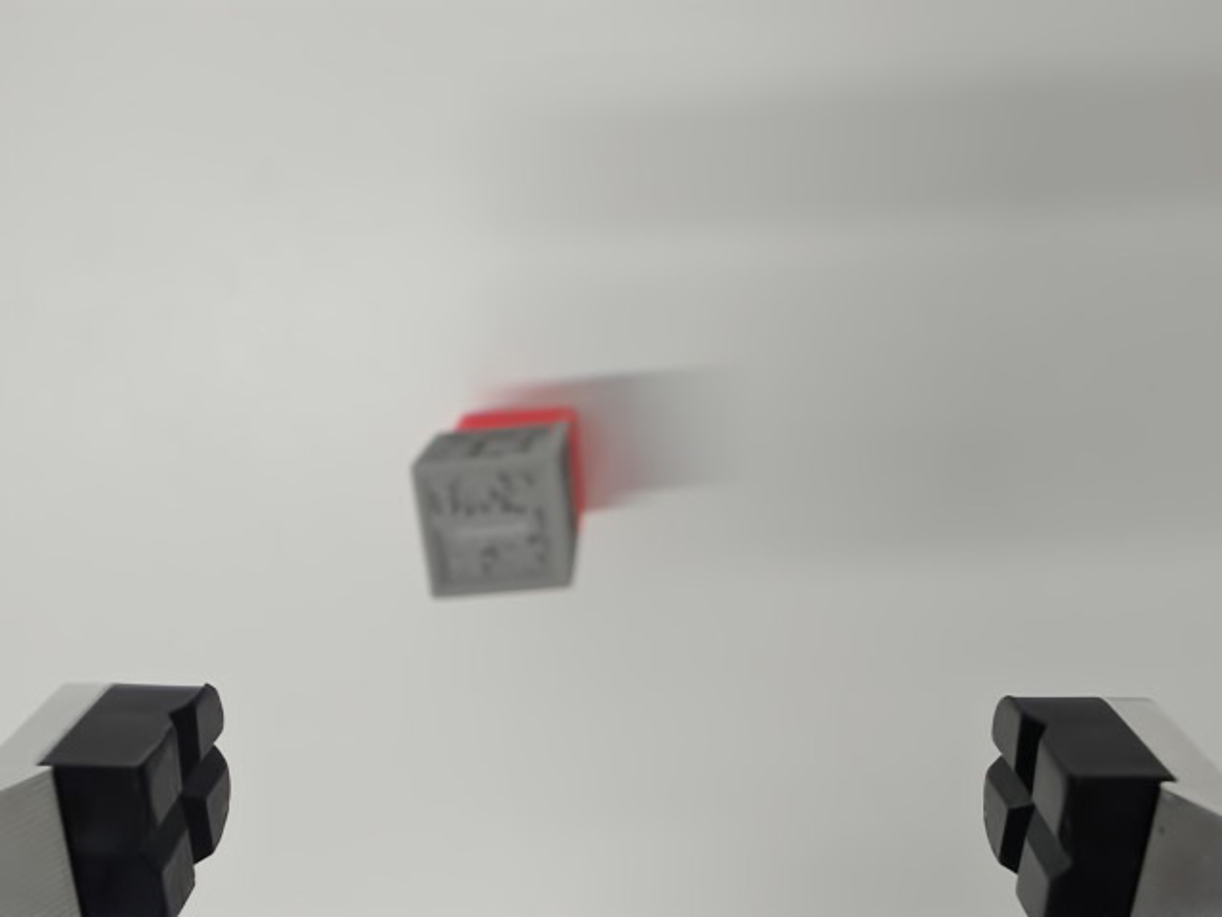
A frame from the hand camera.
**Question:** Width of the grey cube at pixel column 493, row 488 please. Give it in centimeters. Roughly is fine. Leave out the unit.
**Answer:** 6

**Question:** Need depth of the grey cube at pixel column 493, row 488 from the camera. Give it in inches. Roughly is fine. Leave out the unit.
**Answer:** 14

